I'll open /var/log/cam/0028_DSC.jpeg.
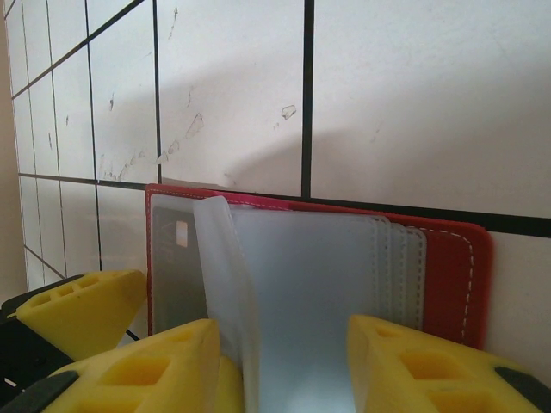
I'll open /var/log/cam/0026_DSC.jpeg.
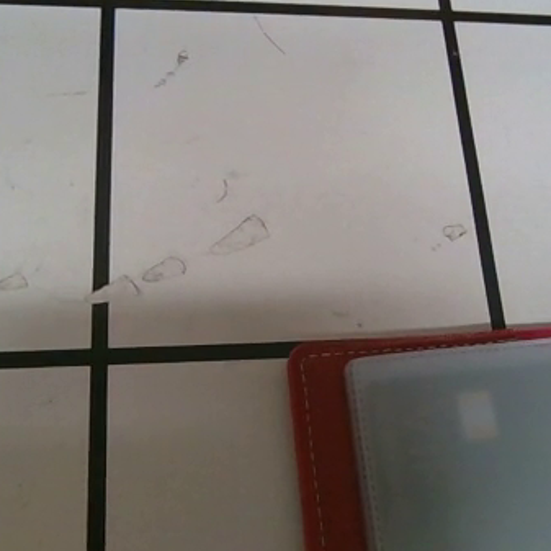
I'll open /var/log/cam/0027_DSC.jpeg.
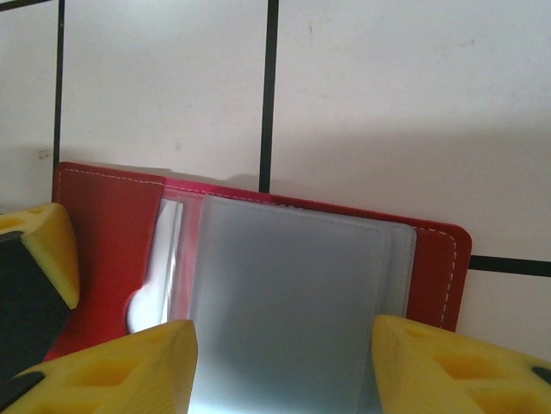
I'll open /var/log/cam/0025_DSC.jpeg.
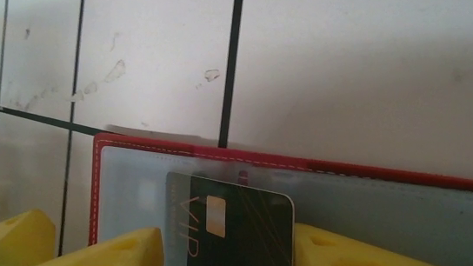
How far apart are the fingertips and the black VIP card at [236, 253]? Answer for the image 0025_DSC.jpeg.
8 millimetres
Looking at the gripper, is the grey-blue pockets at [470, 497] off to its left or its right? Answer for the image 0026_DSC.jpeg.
right
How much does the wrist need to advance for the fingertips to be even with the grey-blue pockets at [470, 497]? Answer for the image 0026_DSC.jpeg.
40 millimetres
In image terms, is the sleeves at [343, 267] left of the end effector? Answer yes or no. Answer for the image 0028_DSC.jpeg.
no
